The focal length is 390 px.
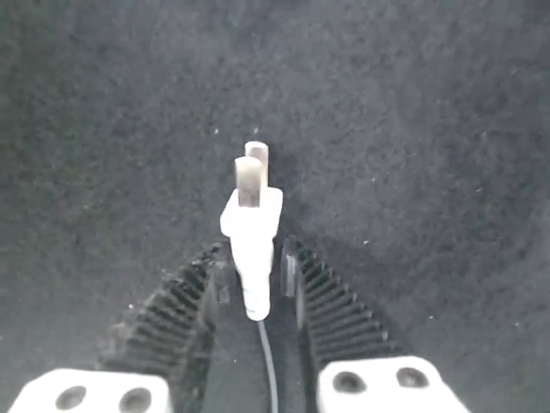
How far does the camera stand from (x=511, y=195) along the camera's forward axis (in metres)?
0.120

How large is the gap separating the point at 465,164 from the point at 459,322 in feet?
0.185

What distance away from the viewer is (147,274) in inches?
4.93

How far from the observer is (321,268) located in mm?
108

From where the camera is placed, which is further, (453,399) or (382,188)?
(382,188)

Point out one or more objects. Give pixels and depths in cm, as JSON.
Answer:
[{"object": "white two-prong plug", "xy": [252, 233], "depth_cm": 10.8}]

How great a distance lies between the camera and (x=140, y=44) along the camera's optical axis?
0.335ft

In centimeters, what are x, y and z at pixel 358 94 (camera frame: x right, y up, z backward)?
(2.5, 2.9, -10.8)

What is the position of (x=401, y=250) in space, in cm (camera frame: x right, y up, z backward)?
(4.2, -1.6, -12.5)

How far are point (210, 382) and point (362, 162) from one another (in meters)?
0.094

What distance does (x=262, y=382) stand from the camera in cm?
14.1

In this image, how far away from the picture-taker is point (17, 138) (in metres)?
0.109

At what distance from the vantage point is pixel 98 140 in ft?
0.361

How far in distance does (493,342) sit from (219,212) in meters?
0.108

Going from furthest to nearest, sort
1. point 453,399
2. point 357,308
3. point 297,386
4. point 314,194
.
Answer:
1. point 297,386
2. point 314,194
3. point 357,308
4. point 453,399

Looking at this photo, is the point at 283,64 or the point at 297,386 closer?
the point at 283,64

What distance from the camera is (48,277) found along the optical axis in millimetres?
124

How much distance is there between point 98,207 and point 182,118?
0.038 m
